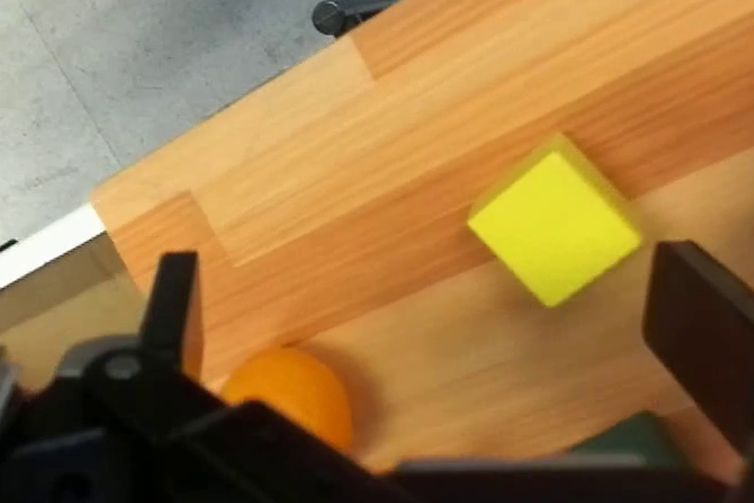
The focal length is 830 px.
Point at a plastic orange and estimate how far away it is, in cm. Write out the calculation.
Location: (298, 391)
Edge pixels: (240, 365), (352, 413)
Size in pixels = √((352 - 240)² + (413 - 365)²) = 122 px
Actual size ≈ 3.6 cm
Depth = focal length × actual size / size in pixels = 830 × 3.6 / 122 = 24.5 cm
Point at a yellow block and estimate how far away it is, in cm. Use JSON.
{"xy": [556, 226], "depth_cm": 19.5}
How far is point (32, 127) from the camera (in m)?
0.950
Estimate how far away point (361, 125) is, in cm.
23.2
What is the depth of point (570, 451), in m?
0.234
